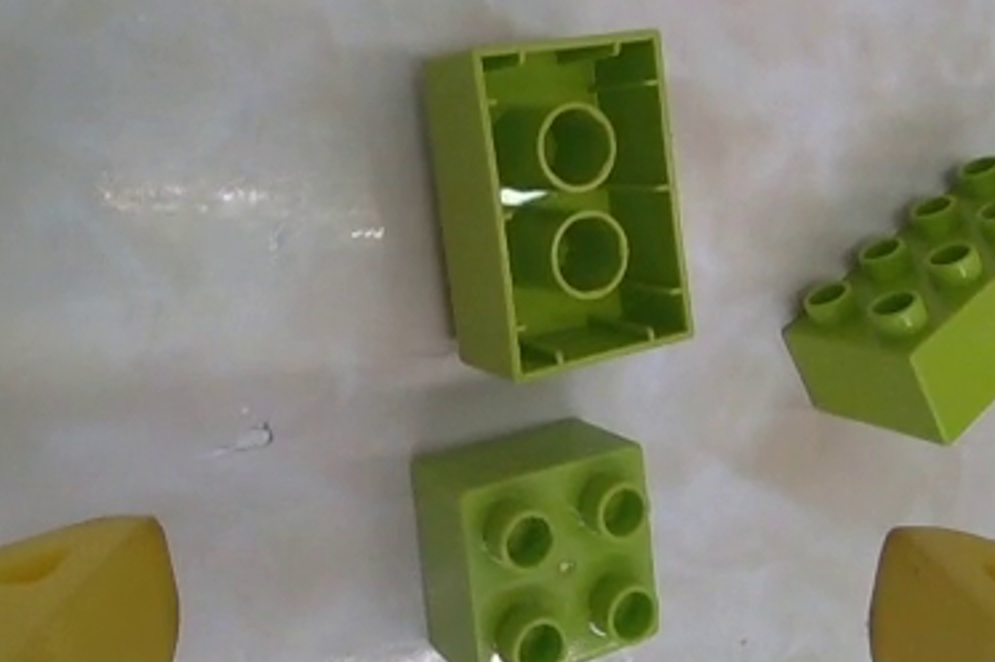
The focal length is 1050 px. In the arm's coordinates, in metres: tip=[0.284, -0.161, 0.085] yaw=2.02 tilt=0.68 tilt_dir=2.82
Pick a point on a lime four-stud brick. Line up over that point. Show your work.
Lime four-stud brick: pixel (534, 553)
Spot straight below the gripper: (284, 428)
Offset right in the picture ≈ 0.030 m
Offset up in the picture ≈ -0.017 m
Picture right, in the arm's axes = (cos(yaw), sin(yaw)) = (cos(2.02), sin(2.02)) = (-0.434, 0.901)
Picture up, in the arm's axes = (-sin(yaw), cos(yaw)) = (-0.901, -0.434)
Move = offset right · picture right + offset up · picture up = 0.030 · (-0.434, 0.901) + (-0.017) · (-0.901, -0.434) = (0.002, 0.034) m
Goal = tip + move = (0.284, -0.161) + (0.002, 0.034) = (0.286, -0.127) m
Length of the move = √(0.002² + 0.034²) = 0.034 m
Lined up before the move (within 0.02 m)? 0.034 ≥ 0.02, so no
